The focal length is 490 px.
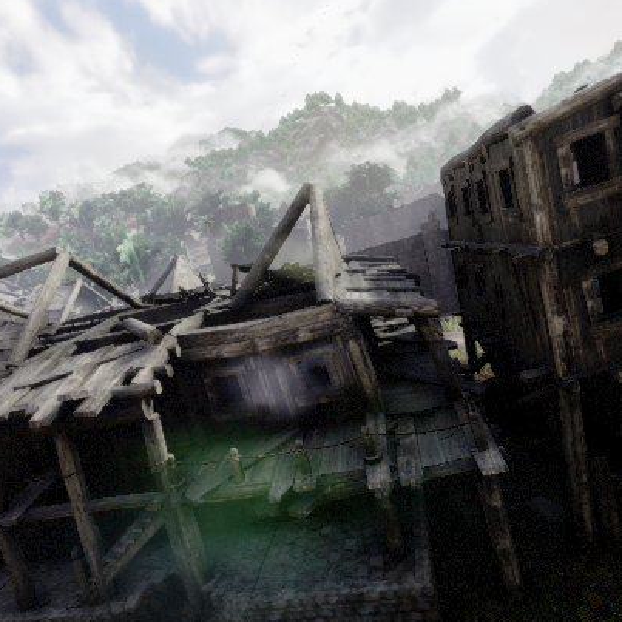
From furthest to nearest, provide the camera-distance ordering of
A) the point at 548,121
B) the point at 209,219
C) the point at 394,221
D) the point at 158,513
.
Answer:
the point at 209,219
the point at 394,221
the point at 158,513
the point at 548,121

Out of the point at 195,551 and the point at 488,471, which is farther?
the point at 195,551

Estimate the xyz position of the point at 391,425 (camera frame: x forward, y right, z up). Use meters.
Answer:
(12.07, 1.92, -2.78)

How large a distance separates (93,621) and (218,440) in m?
4.99

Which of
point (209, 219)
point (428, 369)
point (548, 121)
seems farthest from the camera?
point (209, 219)

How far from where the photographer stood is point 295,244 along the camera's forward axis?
195 ft

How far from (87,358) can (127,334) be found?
3166mm

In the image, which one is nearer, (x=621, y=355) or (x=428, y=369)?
(x=621, y=355)

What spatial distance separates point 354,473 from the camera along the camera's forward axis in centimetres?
1066

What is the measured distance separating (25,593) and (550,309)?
14459 mm

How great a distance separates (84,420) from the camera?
1113 cm

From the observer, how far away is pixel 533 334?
12.4 meters

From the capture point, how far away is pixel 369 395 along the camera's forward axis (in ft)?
41.2

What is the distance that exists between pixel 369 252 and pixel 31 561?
24.9m

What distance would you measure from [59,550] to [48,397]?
21.4ft

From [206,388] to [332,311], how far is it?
13.2 feet

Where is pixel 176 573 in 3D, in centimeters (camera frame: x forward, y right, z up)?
(1231, -342, -665)

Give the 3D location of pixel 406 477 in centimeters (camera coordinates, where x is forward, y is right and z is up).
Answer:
(1015, 193, -341)

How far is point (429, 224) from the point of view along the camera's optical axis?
106 feet

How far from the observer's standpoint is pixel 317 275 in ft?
42.7

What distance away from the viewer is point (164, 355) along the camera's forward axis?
40.3ft

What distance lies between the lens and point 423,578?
10.1 meters

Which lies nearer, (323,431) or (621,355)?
(621,355)
